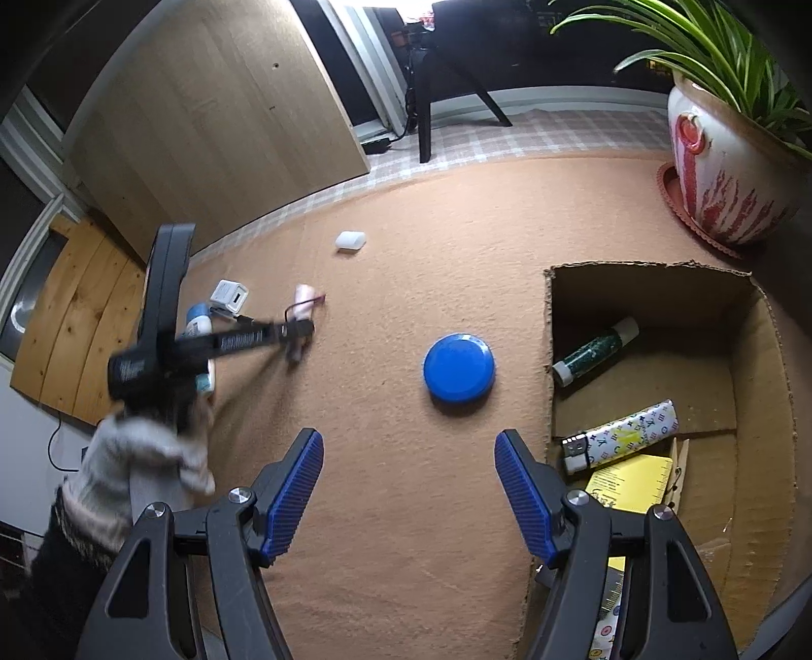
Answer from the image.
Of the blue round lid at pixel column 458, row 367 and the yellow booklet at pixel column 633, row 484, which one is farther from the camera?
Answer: The blue round lid
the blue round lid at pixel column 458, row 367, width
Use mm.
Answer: About 47 millimetres
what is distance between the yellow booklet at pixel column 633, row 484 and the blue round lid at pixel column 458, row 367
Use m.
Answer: About 0.136 metres
